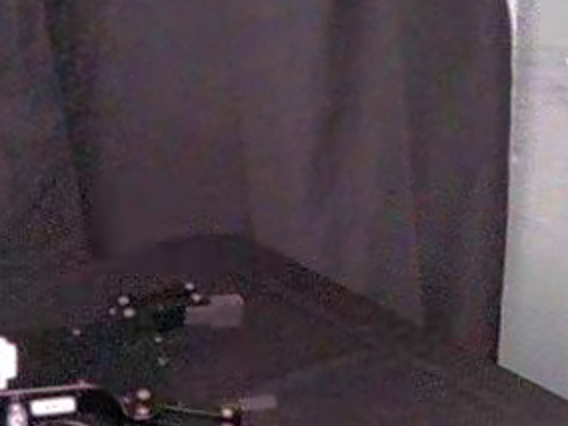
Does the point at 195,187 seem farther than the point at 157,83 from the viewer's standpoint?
Yes

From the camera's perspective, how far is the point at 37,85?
78.7 centimetres

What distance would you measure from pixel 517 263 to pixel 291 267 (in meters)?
0.306

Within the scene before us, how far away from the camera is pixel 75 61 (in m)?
0.800

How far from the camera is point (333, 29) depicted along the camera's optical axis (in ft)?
2.894

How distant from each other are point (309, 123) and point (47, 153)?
29.5 centimetres

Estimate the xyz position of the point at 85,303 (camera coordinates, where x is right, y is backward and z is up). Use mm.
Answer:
(-199, -777, -90)

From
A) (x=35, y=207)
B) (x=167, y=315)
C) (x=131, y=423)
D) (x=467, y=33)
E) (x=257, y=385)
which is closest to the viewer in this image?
(x=131, y=423)

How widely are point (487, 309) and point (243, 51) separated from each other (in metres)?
0.427

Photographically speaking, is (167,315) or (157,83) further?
(157,83)

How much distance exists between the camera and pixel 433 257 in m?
0.973

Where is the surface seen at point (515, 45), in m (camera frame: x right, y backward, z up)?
(0.258, -0.910, 0.187)

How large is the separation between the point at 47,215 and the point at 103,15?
216 millimetres

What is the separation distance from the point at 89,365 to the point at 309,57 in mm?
564

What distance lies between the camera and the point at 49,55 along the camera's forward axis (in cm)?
78.3

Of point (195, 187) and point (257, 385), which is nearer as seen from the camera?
point (257, 385)

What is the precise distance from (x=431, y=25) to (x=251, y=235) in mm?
316

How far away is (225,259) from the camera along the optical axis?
0.869m

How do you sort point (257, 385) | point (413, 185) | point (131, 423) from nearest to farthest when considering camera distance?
point (131, 423)
point (257, 385)
point (413, 185)

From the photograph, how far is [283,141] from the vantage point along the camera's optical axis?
91.9 cm

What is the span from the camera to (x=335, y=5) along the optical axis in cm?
87.4

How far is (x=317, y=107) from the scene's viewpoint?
911 mm

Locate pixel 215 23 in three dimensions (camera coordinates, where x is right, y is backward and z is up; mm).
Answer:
(-74, -851, 200)
